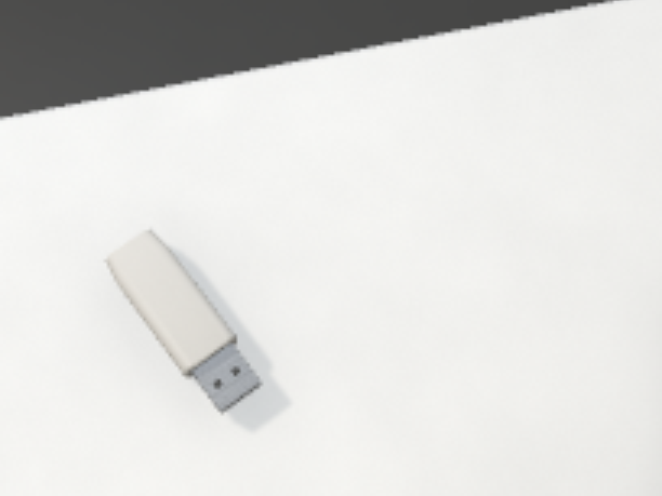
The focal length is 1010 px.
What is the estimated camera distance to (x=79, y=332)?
0.809 ft

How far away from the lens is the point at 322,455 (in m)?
0.240

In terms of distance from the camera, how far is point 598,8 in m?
0.283

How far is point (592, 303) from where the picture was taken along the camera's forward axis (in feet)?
0.839

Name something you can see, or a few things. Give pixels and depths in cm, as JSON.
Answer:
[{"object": "plug", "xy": [183, 319], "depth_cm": 23.9}]
